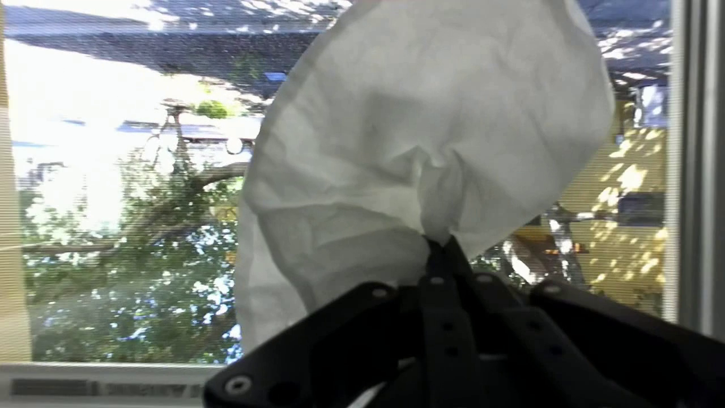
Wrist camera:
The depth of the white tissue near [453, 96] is 15.7 cm.
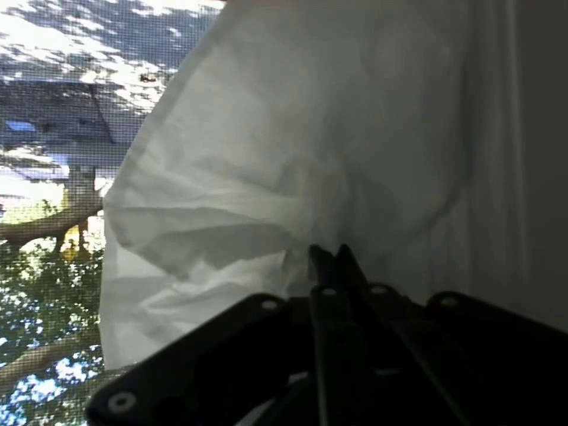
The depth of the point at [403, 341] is 9.9 cm.
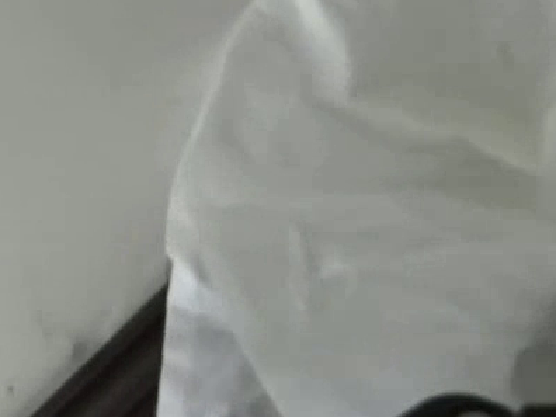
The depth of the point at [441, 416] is 11.9 cm.
